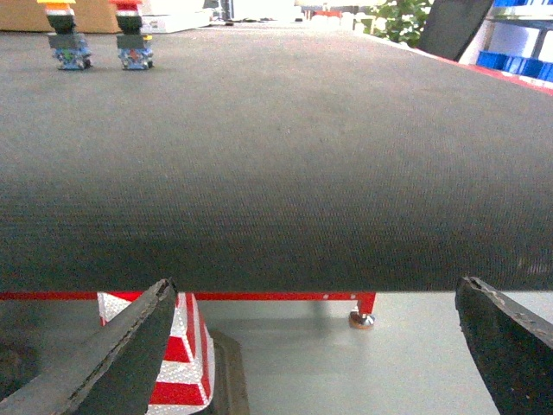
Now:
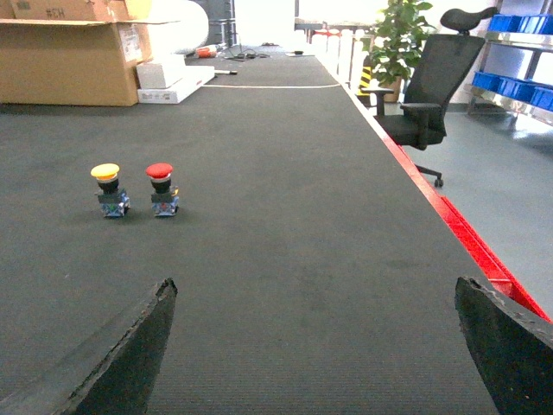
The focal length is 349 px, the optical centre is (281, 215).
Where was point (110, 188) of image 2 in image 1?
[63, 26]
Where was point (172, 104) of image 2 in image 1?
[159, 33]
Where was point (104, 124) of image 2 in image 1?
hidden
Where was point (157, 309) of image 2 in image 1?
on the gripper
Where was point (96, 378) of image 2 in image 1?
on the gripper
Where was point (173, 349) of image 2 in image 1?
[121, 131]
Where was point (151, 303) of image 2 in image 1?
on the gripper
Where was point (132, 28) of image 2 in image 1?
out of view
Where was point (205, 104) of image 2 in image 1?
[196, 34]
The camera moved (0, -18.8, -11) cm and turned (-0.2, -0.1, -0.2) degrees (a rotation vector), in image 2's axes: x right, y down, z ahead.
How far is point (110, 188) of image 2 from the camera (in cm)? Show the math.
In image 1: (63, 26)
Lens distortion: small
Without the rotation = (63, 26) rotated by (0.2, 0.1, 0.2) degrees = (64, 24)
Disparity in y = 24 − 188 = -164 px
Pixels from centre = 24 − 215 = -191 px
Depth = (focal length × move down − pixels from centre × move ahead) ÷ disparity = (349 × (-18.8) − (-191) × (-11)) ÷ (-164) = (-6561.2 − 2101) ÷ (-164) = -8662.2 ÷ (-164) = 52.8 cm
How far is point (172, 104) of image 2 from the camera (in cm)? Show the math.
In image 1: (159, 33)
Lens distortion: small
Without the rotation = (159, 33) rotated by (0.2, 0.1, 0.2) degrees = (160, 31)
Disparity in y = 31 − 104 = -73 px
Pixels from centre = 31 − 215 = -184 px
Depth = (focal length × move down − pixels from centre × move ahead) ÷ disparity = (349 × (-18.8) − (-184) × (-11)) ÷ (-73) = (-6561.2 − 2024) ÷ (-73) = -8585.2 ÷ (-73) = 117.6 cm
